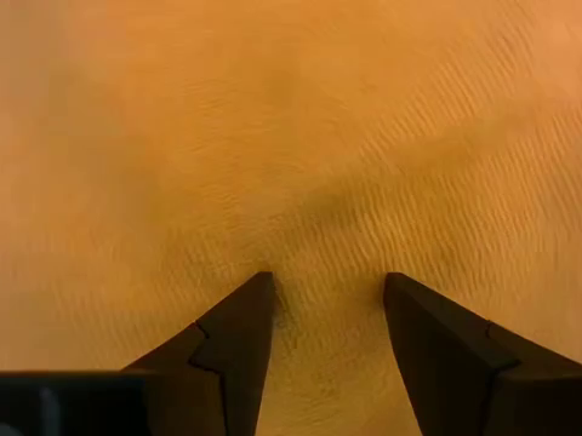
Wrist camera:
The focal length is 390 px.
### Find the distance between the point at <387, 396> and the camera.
108mm.

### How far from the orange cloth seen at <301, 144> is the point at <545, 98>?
73mm.

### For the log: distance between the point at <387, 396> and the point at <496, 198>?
64mm.

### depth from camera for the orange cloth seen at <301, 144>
109mm.

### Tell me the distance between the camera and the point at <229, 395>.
63mm.

